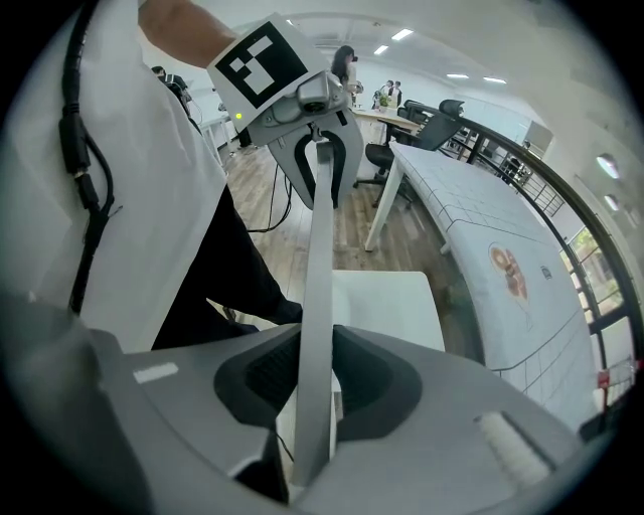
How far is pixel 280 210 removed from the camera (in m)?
1.418

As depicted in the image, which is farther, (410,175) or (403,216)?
(403,216)

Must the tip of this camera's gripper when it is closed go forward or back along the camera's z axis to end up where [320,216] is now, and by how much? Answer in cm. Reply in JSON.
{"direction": "forward", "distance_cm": 2.8}

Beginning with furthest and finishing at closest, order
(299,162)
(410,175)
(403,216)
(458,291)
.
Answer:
(403,216)
(458,291)
(410,175)
(299,162)

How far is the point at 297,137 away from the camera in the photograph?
138 millimetres

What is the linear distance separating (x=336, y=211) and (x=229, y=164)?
2199 millimetres

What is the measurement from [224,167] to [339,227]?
230.8 centimetres

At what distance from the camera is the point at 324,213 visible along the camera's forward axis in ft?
0.446

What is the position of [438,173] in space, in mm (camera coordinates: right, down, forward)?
(398, -271, 411)

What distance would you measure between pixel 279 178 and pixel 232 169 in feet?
3.167

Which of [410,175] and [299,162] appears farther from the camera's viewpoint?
[410,175]

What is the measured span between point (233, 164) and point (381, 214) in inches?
102.62

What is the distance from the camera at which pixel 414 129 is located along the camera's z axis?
1.380 metres

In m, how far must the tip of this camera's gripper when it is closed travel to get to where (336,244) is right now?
1.086

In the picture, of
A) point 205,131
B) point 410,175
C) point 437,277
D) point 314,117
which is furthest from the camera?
point 205,131

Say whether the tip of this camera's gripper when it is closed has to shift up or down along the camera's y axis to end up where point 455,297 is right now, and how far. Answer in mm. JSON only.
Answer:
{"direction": "down", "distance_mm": 253}

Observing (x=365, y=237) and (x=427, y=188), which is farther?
(x=365, y=237)

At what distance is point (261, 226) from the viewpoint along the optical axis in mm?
1284

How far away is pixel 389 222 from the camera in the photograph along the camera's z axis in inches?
52.31

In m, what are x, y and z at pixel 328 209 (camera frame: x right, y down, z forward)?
(0.006, -0.040, 0.138)

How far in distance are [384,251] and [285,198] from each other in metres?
1.121

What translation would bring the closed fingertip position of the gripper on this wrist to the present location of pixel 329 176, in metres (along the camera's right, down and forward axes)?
(0.016, -0.141, 0.057)

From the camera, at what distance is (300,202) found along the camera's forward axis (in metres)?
1.495

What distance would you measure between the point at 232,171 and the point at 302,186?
8.355ft

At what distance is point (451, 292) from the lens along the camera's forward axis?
86.6cm

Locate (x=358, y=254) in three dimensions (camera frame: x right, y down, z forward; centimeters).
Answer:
(27.9, 1.8, 112.9)

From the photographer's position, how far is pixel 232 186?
170.9cm
